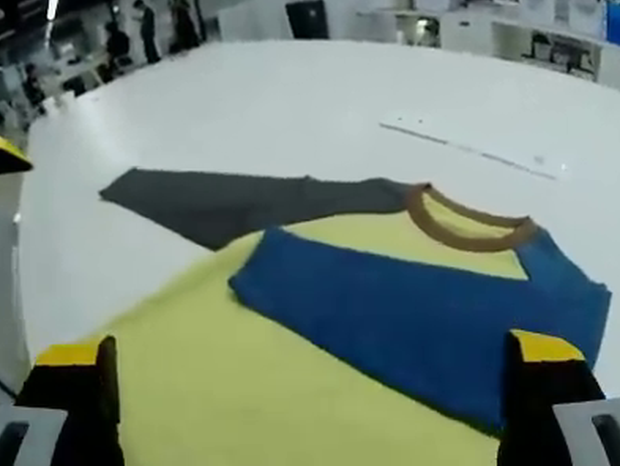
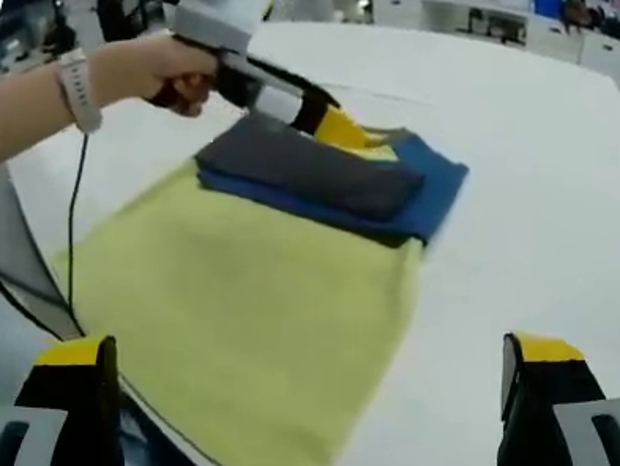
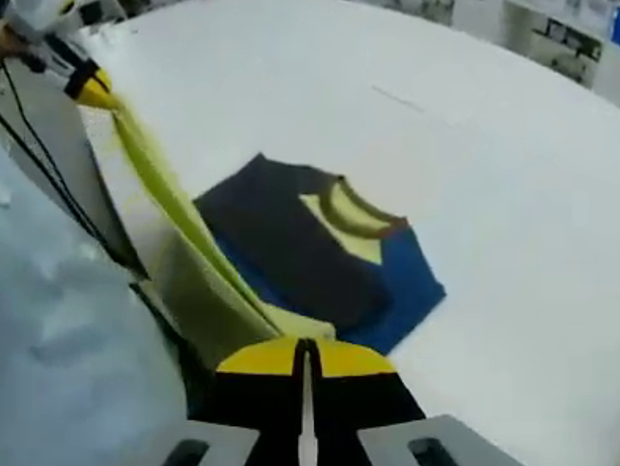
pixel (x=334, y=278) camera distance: 39.5 centimetres
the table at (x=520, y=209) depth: 44.3 centimetres
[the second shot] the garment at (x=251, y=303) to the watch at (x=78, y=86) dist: 22.0 centimetres
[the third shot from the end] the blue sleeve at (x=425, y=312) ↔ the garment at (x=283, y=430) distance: 13.4 centimetres
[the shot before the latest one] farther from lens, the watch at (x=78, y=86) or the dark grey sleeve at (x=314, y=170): the dark grey sleeve
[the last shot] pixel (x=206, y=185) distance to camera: 50.6 centimetres
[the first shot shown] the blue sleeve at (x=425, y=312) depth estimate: 24.0 centimetres
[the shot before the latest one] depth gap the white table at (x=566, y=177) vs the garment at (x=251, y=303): 6.8 centimetres
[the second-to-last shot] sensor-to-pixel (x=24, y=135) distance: 17.0 centimetres
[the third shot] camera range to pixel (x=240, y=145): 56.8 centimetres
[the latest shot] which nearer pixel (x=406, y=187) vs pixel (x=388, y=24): pixel (x=406, y=187)
